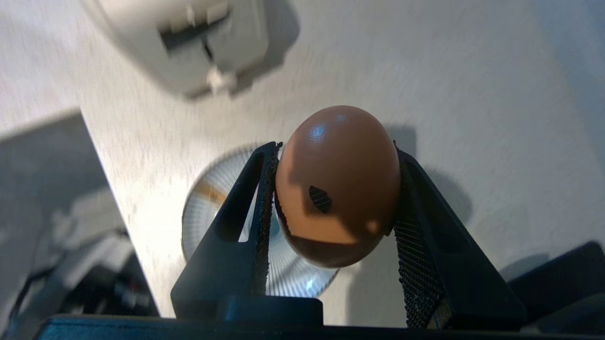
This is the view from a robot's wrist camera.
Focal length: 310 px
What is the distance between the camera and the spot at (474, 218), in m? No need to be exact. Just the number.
0.37
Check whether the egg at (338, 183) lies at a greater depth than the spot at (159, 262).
no
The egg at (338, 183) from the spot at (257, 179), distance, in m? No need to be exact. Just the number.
0.03
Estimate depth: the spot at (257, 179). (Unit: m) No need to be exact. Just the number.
0.11
